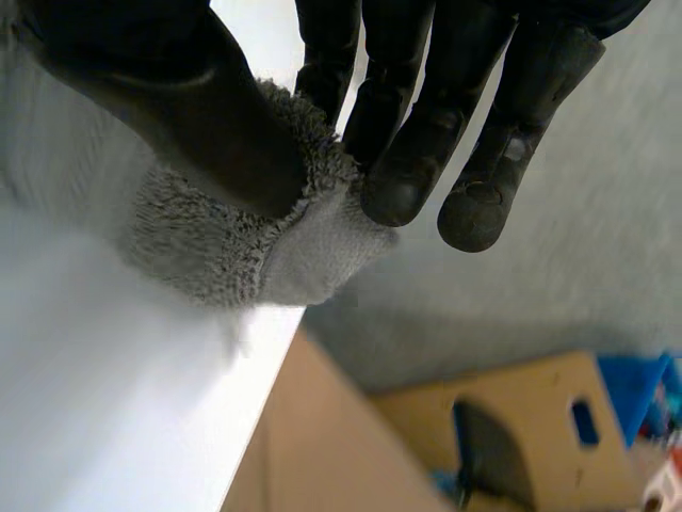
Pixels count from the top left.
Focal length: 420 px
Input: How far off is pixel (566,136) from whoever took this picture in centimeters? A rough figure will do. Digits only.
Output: 60
